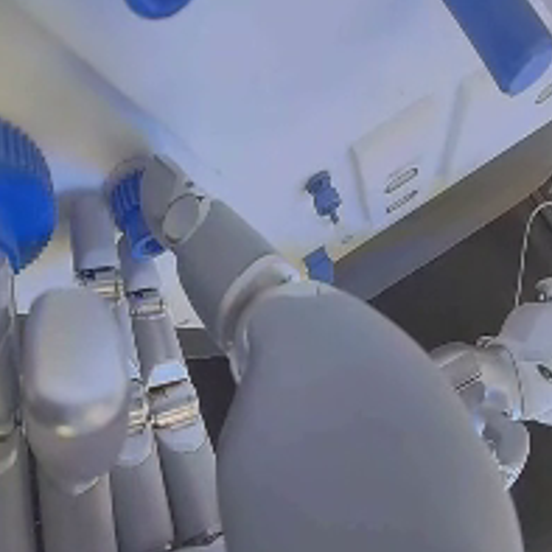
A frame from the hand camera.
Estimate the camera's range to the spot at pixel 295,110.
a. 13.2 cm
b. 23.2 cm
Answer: a
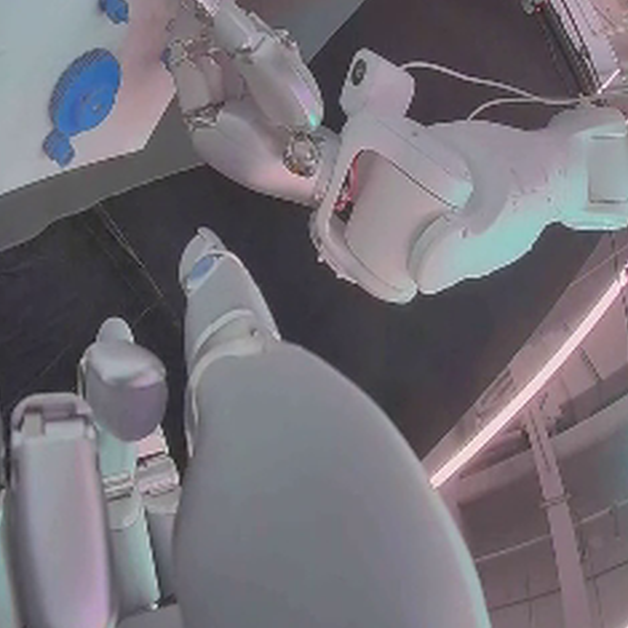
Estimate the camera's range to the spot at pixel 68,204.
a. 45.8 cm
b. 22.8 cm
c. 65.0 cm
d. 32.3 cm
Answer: d
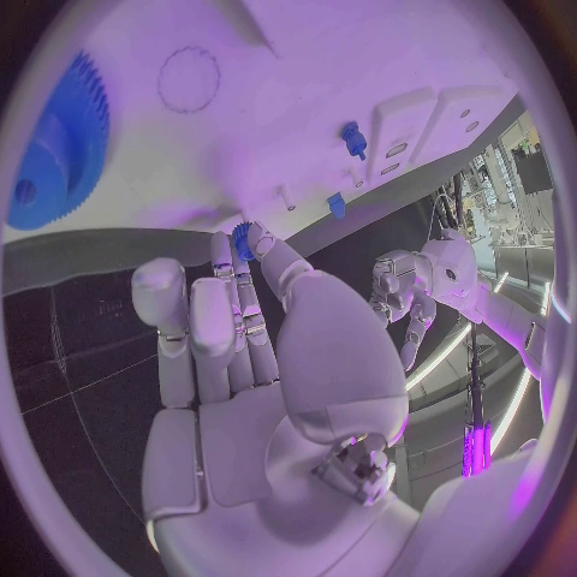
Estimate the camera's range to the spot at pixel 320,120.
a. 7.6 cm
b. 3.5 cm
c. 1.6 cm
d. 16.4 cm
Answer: a
